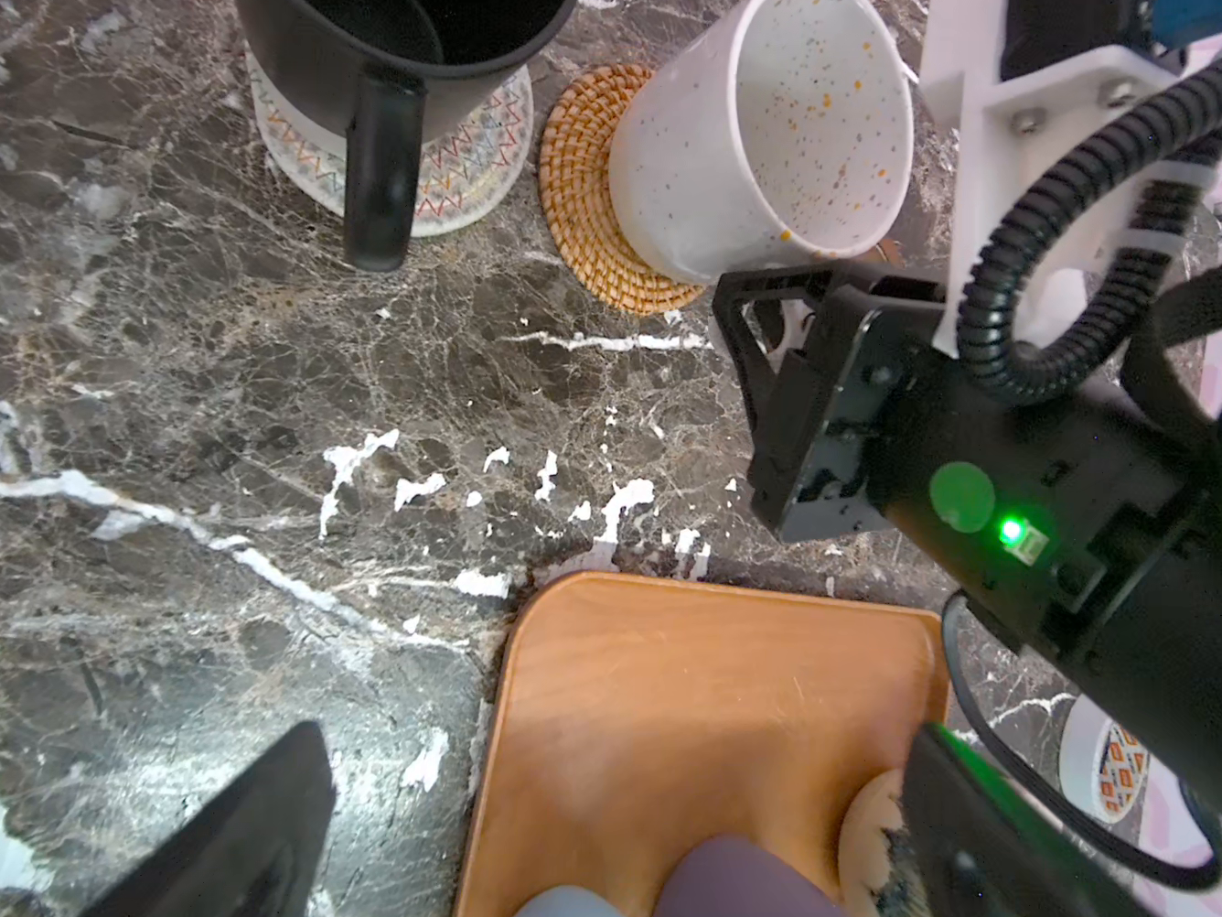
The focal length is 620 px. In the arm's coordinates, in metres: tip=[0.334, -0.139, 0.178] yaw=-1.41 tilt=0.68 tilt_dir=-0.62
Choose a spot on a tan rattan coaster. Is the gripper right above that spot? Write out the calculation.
Tan rattan coaster: at (626, 283)
Going straight down, the gripper lands at: (389, 545)
Gap right in the image ~ 0.103 m
Gap up in the image ~ 0.104 m
Image right, in the arm's axes = (cos(yaw), sin(yaw)) = (cos(-1.41), sin(-1.41)) = (0.160, -0.987)
Image up, in the arm's axes = (-sin(yaw), cos(yaw)) = (0.987, 0.160)
Move = gap right * image right + gap up * image up = 0.103 * (0.160, -0.987) + 0.104 * (0.987, 0.160) = (0.119, -0.085) m
New position = tip + move = (0.334, -0.139) + (0.119, -0.085) = (0.453, -0.224) m
Distance to move = sqrt(0.119**2 + (-0.085)**2) = 0.146 m
Lined up (within 0.02 m)? 0.146 >= 0.02, so no
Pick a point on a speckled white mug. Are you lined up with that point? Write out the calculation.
Speckled white mug: at (802, 134)
Going straight down, the gripper lands at: (389, 545)
Gap right in the image ~ 0.161 m
Gap up in the image ~ 0.161 m
Image right, in the arm's axes = (cos(yaw), sin(yaw)) = (cos(-1.41), sin(-1.41)) = (0.160, -0.987)
Image up, in the arm's axes = (-sin(yaw), cos(yaw)) = (0.987, 0.160)
Move = gap right * image right + gap up * image up = 0.161 * (0.160, -0.987) + 0.161 * (0.987, 0.160) = (0.185, -0.133) m
New position = tip + move = (0.334, -0.139) + (0.185, -0.133) = (0.519, -0.272) m
Distance to move = sqrt(0.185**2 + (-0.133)**2) = 0.228 m
Lined up (within 0.02 m)? 0.228 >= 0.02, so no
